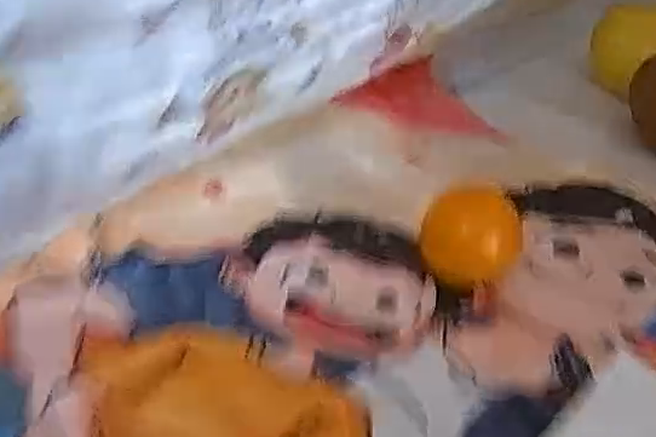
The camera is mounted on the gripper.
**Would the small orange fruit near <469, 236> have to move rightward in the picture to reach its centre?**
No.

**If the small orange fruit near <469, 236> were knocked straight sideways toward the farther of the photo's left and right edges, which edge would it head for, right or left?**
Left.

